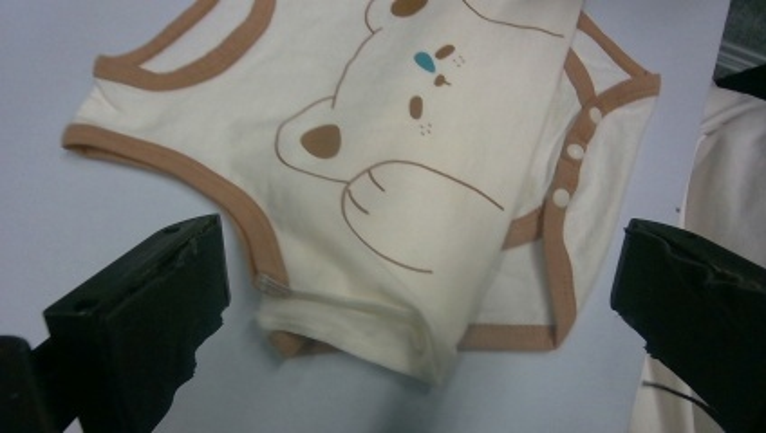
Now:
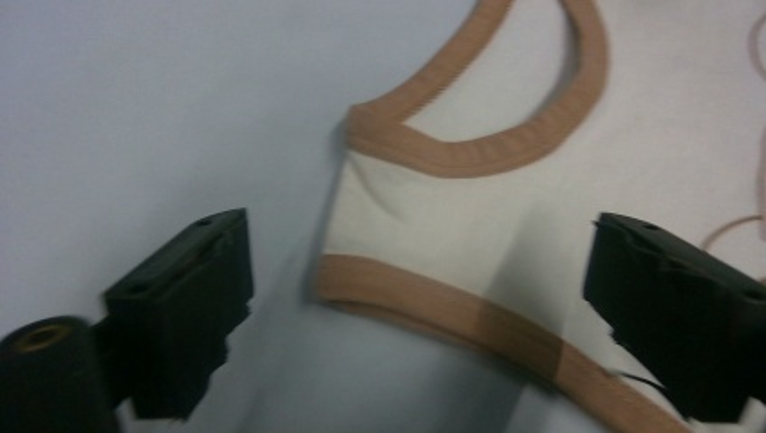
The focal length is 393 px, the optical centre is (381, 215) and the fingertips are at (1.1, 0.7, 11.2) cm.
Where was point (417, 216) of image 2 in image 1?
[131, 109]
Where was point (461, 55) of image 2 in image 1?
[181, 27]
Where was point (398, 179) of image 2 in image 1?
[124, 92]
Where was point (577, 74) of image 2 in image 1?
[248, 27]
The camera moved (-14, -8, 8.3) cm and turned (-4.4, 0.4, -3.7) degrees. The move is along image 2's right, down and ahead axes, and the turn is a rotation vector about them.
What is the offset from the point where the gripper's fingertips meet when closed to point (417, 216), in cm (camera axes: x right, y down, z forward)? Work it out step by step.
In image 1: (131, 109)
Lens distortion: small
Without the rotation = (131, 109) rotated by (4.4, -0.4, 3.7) degrees = (129, 59)
Disparity in x = 129 − 417 = -288 px
Pixels from centre = 129 − 381 = -252 px
Depth = (focal length × move right − pixels from centre × move ahead) / disparity = (393 × (-14) − (-252) × 8.3) / (-288) = (-5502 − (-2091.6)) / (-288) = -3410.4 / (-288) = 11.8 cm
Right of the camera = (x − centre x) × depth / focal length = (417 − 381) × 11.8 / 393 = 1.1 cm
Down from the camera = (y − centre y) × depth / focal length = (216 − 215) × 11.8 / 393 = 0.0 cm
Offset = (right, down, depth) − fingertips = (1.1, 0.0, 11.8) − (1.1, 0.7, 11.2) = (0.0, -0.7, 0.6) cm
If I closed now, would that point be between the fingertips? maybe
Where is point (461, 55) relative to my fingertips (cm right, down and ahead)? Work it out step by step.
In image 1: (181, 27)
Lens distortion: small
Without the rotation = (181, 27) rotated by (4.4, -0.4, 3.7) degrees = (183, -26)
Disparity in x = 183 − 461 = -278 px
Pixels from centre = 183 − 381 = -198 px
Depth = (focal length × move right − pixels from centre × move ahead) / disparity = (393 × (-14) − (-198) × 8.3) / (-278) = (-5502 − (-1643.4)) / (-278) = -3858.6 / (-278) = 13.9 cm
Right of the camera = (x − centre x) × depth / focal length = (461 − 381) × 13.9 / 393 = 2.8 cm
Down from the camera = (y − centre y) × depth / focal length = (55 − 215) × 13.9 / 393 = -5.7 cm
Offset = (right, down, depth) − fingertips = (2.8, -5.7, 13.9) − (1.1, 0.7, 11.2) = (1.7, -6.4, 2.7) cm
If I closed now, would that point be between the fingertips? no
